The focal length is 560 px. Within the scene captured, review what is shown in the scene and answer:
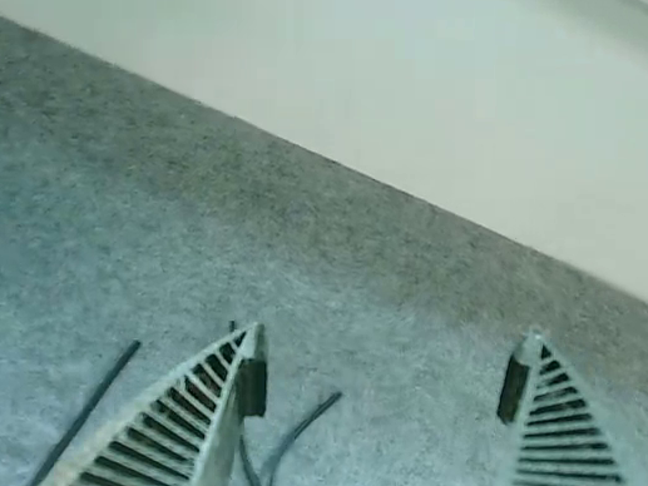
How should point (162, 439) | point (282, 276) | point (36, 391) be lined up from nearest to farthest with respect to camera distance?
point (162, 439) → point (36, 391) → point (282, 276)

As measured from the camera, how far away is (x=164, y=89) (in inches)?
18.15

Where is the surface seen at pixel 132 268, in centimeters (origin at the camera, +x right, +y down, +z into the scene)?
(-13.1, 1.7, 38.3)

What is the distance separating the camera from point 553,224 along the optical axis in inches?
18.07

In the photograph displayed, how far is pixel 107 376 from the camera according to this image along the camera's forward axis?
1.132 ft

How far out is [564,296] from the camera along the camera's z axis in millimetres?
481

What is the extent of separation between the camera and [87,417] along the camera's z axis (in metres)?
0.333

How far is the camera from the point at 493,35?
0.350m

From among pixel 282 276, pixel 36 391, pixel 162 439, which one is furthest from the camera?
pixel 282 276

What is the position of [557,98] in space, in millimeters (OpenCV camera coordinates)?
(151, -94, 371)

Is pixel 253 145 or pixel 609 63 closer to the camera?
pixel 609 63

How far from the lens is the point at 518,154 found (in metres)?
0.415

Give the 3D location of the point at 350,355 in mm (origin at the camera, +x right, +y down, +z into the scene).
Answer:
(18, 79, 398)

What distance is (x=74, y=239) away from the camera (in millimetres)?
381

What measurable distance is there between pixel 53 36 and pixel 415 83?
0.963 feet

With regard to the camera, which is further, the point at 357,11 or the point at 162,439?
the point at 357,11

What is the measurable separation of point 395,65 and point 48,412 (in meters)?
0.308

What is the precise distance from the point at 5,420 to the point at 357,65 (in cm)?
31.2

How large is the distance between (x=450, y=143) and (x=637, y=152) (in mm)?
123

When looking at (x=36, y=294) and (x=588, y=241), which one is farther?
(x=588, y=241)

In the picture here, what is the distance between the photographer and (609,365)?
1.510 feet

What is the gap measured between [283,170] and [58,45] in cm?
20.8

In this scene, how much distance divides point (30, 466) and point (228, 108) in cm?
29.0
